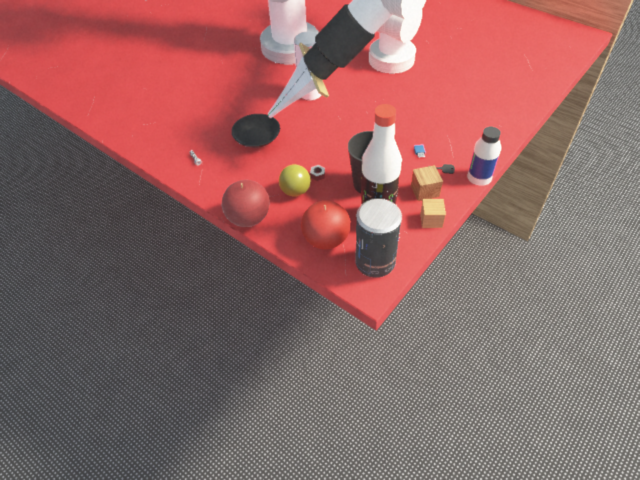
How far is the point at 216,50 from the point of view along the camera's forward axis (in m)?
1.28

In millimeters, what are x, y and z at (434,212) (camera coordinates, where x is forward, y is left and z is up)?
(902, -191, 46)

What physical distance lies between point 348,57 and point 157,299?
3.885 feet

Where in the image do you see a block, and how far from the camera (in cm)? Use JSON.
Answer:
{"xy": [432, 213], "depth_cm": 90.1}

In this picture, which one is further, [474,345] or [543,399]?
[474,345]

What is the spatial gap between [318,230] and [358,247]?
0.232 ft

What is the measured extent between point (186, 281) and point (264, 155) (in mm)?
897

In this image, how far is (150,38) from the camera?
132.5cm

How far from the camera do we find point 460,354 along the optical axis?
1.63 meters

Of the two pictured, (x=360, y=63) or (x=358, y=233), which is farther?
(x=360, y=63)

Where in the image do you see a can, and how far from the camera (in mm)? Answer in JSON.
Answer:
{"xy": [377, 237], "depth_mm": 782}

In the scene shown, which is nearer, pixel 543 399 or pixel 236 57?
pixel 236 57

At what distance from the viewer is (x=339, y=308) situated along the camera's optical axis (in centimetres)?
174.0

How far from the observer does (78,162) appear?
220.6 centimetres

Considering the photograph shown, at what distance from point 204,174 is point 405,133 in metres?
0.40

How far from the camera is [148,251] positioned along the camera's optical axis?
6.266 ft

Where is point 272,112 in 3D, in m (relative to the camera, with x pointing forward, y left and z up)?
(0.972, 0.085, 0.229)

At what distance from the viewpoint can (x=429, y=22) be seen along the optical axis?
1.32 metres

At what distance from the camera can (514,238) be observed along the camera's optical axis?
6.197 feet
